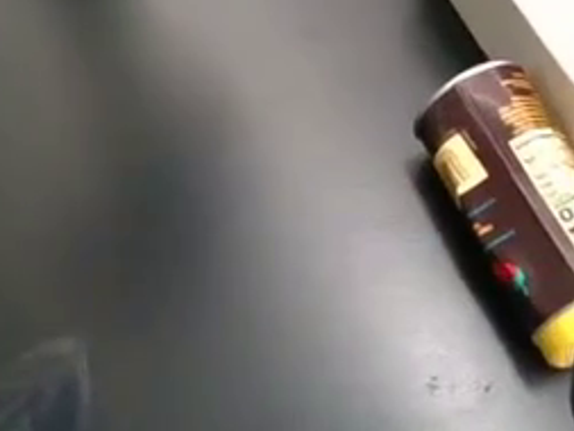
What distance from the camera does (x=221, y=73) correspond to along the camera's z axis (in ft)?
1.162

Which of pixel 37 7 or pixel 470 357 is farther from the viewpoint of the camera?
pixel 37 7

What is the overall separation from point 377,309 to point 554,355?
0.071 metres

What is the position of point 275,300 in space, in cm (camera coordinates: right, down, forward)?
(-0.5, 3.6, 30.4)

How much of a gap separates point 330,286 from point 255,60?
12.1cm

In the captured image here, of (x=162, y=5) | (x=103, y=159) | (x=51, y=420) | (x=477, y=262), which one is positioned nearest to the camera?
(x=51, y=420)

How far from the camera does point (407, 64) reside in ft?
1.135

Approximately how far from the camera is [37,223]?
0.331 meters

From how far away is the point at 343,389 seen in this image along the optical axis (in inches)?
11.29

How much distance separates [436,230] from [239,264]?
85 millimetres

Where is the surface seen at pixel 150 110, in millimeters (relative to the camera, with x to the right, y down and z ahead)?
(-65, -50, 350)

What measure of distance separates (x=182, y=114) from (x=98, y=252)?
77 mm

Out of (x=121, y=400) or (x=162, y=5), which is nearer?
(x=121, y=400)

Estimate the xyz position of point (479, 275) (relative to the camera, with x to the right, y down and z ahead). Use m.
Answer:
(0.079, 0.025, 0.300)

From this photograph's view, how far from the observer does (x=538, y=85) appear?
0.978 ft

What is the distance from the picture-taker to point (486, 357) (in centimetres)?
28.7

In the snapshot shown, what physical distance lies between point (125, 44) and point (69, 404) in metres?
0.296

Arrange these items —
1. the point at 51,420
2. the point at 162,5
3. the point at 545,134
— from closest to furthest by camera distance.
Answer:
the point at 51,420 < the point at 545,134 < the point at 162,5

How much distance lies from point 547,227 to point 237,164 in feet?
0.457

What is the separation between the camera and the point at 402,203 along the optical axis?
1.041 ft

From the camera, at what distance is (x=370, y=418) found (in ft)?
0.922

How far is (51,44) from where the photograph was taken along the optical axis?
14.69 inches

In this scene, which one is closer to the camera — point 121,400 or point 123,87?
point 121,400
